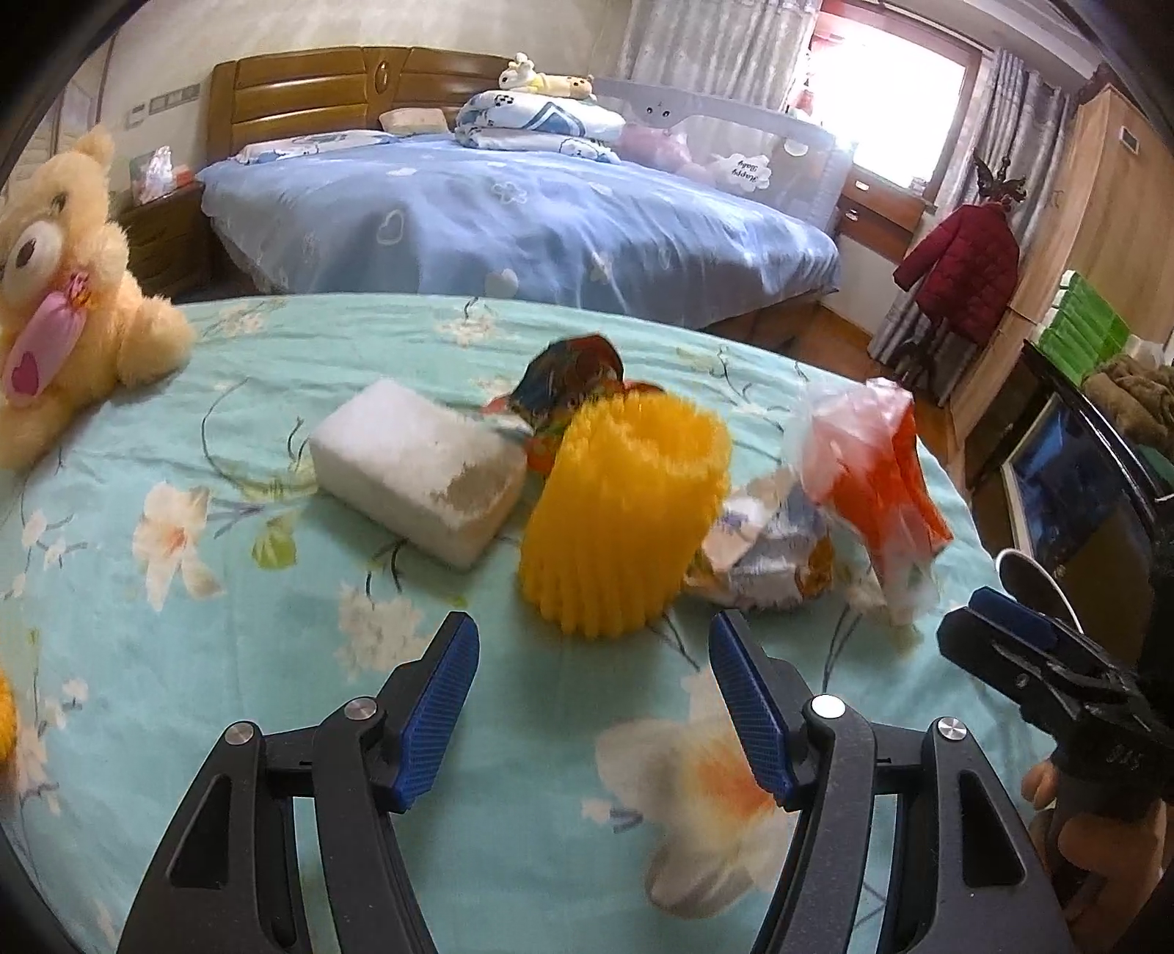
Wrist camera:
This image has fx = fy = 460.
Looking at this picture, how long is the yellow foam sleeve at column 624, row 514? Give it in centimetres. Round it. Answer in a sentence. The longest measurement of the yellow foam sleeve at column 624, row 514 is around 9 centimetres.
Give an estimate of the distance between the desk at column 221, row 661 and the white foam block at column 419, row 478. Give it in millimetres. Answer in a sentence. Measured point to point, the desk at column 221, row 661 and the white foam block at column 419, row 478 are 106 millimetres apart.
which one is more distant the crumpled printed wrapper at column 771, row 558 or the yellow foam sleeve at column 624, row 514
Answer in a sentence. For the crumpled printed wrapper at column 771, row 558 versus the yellow foam sleeve at column 624, row 514, the deeper object is the crumpled printed wrapper.
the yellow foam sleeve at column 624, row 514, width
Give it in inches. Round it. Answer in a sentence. From the image, the width of the yellow foam sleeve at column 624, row 514 is estimated at 2 inches.
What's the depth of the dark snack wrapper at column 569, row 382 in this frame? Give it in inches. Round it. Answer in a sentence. Relative to the camera, the dark snack wrapper at column 569, row 382 sits at a depth of 7 inches.
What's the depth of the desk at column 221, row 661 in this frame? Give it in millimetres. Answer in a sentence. The estimated depth of the desk at column 221, row 661 from the camera is 117 millimetres.
